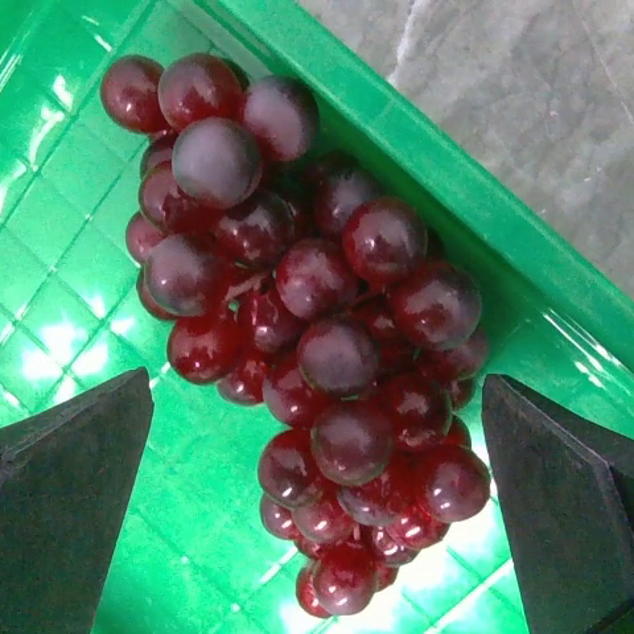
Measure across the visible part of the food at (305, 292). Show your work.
Actual size ≈ 14.3 cm
Edge pixels: (180, 60), (439, 541)
Size in the image = √((439 − 180)² + (541 − 60)²) = 546 px
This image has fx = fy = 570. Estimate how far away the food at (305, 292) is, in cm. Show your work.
Depth = focal length × actual size / size in the image = 570 × 14.3 / 546 = 14.9 cm
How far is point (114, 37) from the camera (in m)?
0.197
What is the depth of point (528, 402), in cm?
11.7
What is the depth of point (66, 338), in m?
0.219
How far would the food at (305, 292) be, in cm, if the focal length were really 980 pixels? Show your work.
Depth = focal length × actual size / size in the image = 980 × 14.3 / 546 = 25.7 cm
